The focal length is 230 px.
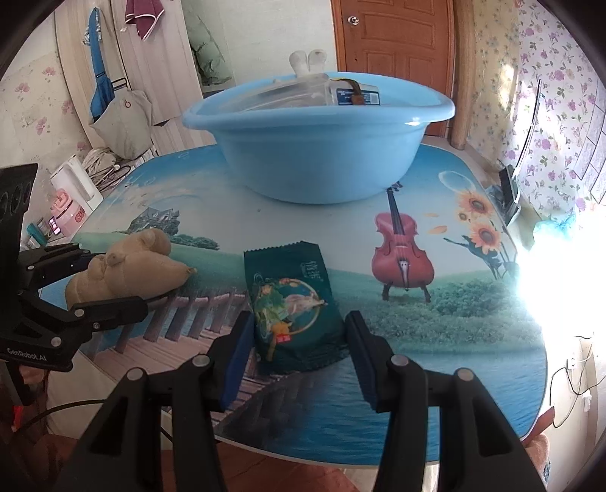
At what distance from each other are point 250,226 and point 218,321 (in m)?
0.086

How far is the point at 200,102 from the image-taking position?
190 millimetres

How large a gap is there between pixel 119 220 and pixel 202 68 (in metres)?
1.165

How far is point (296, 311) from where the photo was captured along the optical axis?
0.124 m

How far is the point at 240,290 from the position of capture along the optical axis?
0.150 metres

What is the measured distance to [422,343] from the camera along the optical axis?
113 millimetres

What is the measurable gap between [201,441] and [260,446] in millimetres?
65

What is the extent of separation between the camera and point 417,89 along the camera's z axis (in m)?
0.184

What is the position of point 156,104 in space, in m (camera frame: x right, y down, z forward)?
(-0.612, -0.646, 0.695)

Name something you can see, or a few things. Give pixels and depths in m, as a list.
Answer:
- dark green snack packet [291, 302]: 0.128 m
- table [454, 340]: 0.109 m
- blue basin [318, 139]: 0.126 m

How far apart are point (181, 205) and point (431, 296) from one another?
25.1 cm

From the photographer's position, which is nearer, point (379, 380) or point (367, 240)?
point (379, 380)

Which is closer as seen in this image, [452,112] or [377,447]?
[377,447]

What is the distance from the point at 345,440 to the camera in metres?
0.085

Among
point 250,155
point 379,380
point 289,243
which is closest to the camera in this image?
point 379,380

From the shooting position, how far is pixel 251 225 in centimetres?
19.1

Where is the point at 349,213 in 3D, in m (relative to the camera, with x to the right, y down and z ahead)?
(0.041, -0.035, 0.189)

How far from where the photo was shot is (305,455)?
3.24 inches
